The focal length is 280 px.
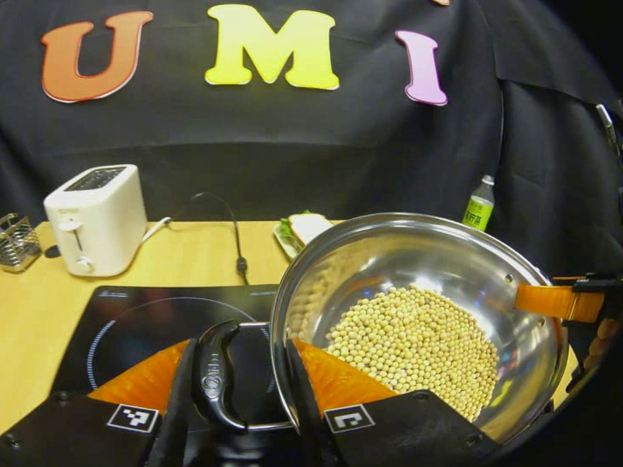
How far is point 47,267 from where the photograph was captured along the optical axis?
30.7 cm

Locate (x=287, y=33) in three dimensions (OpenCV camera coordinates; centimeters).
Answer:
(-2.3, -56.5, 51.2)

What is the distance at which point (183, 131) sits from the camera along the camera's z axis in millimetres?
547

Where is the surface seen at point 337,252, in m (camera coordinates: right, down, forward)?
(0.021, 0.017, 0.213)

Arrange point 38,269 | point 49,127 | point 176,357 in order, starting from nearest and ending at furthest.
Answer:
point 176,357 → point 38,269 → point 49,127

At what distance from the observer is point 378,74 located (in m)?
0.61

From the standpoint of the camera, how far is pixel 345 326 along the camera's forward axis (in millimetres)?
209

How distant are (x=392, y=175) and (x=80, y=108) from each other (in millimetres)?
850

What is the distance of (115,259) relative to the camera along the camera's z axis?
34.0 centimetres

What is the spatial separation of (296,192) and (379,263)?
1.632 feet

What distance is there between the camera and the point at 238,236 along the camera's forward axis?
0.54 m

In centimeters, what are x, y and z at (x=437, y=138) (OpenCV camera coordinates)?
(40.8, -31.8, 74.0)

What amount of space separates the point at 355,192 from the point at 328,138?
0.606 feet

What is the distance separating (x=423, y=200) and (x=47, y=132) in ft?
3.50

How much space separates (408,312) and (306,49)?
27.08 inches

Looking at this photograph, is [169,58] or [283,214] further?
[283,214]

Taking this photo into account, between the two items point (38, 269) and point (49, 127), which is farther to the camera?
point (49, 127)

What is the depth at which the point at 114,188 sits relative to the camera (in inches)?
12.94

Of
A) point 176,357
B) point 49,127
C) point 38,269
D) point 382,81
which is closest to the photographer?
point 176,357

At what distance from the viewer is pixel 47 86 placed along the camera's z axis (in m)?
0.32

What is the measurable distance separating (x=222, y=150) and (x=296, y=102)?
229 mm

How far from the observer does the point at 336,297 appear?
21.8 centimetres

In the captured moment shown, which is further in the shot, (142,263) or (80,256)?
(142,263)
